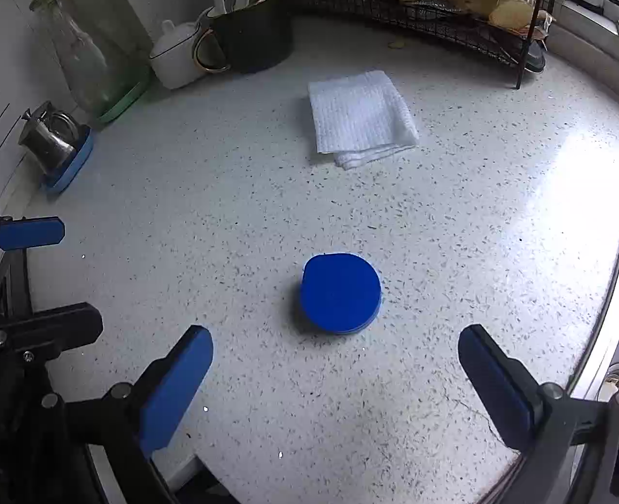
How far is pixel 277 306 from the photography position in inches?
7.51

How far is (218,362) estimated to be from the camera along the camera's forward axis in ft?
0.61

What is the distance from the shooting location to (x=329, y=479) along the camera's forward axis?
0.455 feet

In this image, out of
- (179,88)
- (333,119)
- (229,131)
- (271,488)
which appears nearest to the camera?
(271,488)

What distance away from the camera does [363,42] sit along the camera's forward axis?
0.913 feet

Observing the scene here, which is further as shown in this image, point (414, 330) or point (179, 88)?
point (179, 88)

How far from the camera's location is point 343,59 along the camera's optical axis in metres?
0.27

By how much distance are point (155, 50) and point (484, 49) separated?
382mm

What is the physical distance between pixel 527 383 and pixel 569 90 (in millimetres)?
329

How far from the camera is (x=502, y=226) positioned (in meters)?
0.17

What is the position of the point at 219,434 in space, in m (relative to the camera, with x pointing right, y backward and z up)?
(-0.064, -0.167, -0.124)

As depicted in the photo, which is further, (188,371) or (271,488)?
(271,488)

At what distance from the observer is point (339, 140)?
0.715 ft

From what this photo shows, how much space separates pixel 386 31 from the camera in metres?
0.28

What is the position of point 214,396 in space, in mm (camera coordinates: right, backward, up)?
(-67, -178, -99)

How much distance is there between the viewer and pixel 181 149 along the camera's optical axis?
11.13 inches

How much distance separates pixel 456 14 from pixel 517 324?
285 mm

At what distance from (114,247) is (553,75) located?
513 millimetres

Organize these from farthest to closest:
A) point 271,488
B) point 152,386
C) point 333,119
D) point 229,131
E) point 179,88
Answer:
point 179,88, point 229,131, point 333,119, point 271,488, point 152,386

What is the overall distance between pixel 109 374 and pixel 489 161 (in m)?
0.37

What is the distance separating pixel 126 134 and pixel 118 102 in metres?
0.07

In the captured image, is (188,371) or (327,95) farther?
(327,95)

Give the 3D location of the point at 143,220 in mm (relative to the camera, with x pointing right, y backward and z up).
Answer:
(-166, -258, 30)
